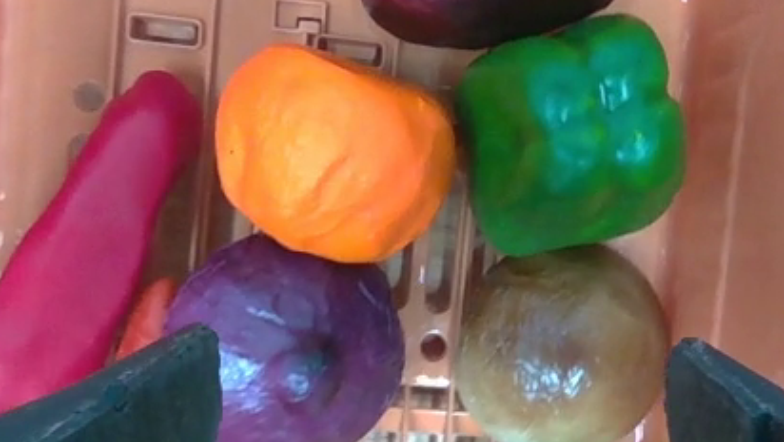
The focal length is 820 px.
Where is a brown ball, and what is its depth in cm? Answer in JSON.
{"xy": [560, 347], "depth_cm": 27.1}
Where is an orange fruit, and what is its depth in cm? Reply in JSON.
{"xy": [333, 155], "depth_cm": 22.2}
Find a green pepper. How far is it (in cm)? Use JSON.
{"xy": [569, 132], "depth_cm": 21.7}
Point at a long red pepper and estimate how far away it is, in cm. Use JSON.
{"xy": [56, 271], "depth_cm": 24.0}
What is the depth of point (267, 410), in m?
0.23
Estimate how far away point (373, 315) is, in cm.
25.0
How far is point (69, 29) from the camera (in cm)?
27.5
